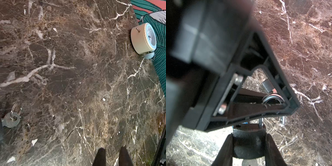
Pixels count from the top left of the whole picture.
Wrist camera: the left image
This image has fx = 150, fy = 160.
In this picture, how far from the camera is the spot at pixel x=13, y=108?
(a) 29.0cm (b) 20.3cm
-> b
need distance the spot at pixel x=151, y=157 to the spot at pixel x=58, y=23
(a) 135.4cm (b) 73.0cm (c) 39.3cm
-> c
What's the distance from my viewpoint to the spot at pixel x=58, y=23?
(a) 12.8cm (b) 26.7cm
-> b
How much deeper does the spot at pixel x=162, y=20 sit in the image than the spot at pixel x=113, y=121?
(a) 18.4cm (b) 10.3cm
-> a
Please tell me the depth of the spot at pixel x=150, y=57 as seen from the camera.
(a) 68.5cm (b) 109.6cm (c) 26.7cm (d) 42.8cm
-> d
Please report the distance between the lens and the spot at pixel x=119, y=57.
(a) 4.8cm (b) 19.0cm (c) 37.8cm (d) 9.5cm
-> c
